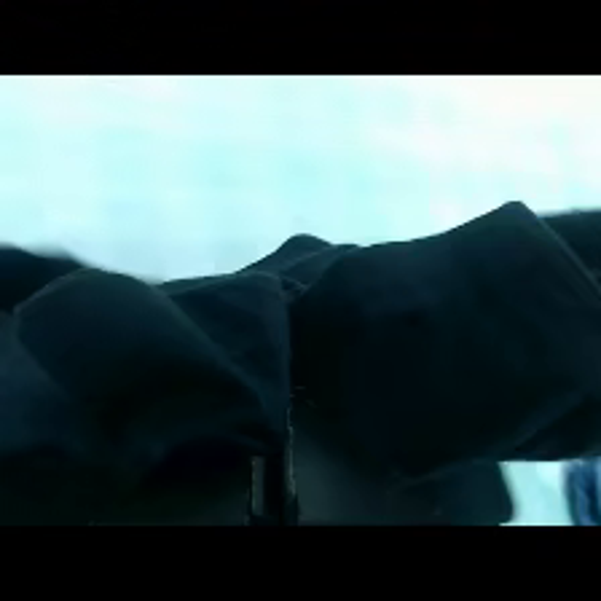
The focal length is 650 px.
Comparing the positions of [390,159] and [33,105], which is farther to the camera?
[390,159]

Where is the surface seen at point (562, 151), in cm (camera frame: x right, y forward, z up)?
(35.4, 80.9, 20.0)

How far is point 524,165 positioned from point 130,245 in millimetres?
513

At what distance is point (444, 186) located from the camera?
63.8 cm

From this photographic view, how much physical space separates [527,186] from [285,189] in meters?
0.356

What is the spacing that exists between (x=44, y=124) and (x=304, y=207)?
8.26 inches

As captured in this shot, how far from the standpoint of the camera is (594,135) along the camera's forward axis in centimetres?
87.4

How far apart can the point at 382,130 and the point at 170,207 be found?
0.244 metres

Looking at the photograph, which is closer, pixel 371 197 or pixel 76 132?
pixel 76 132

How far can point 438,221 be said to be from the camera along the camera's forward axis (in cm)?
62.3

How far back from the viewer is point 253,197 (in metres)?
0.498

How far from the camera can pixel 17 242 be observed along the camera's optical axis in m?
0.381

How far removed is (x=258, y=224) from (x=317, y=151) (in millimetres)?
96

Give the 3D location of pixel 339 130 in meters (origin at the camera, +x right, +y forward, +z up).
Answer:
(0.052, 0.563, 0.158)

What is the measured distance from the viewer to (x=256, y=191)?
0.501 meters

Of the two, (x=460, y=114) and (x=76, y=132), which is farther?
(x=460, y=114)

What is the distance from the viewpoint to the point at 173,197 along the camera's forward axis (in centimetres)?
45.4

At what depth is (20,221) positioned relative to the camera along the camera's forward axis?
1.260 feet

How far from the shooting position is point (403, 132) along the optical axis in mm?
613

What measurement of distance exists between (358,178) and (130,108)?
21.2 centimetres

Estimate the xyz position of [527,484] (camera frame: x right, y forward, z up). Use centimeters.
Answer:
(24.1, 62.7, -16.9)
